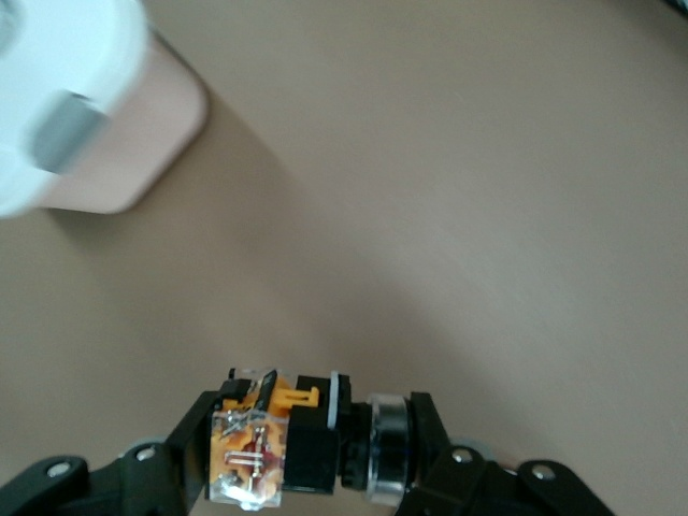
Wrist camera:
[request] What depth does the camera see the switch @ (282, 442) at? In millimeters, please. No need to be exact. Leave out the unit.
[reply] 127
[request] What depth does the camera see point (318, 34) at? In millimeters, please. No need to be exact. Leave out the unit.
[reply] 442
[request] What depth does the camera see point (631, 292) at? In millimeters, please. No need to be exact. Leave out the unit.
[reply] 363
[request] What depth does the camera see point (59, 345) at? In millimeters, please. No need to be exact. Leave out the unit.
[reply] 495
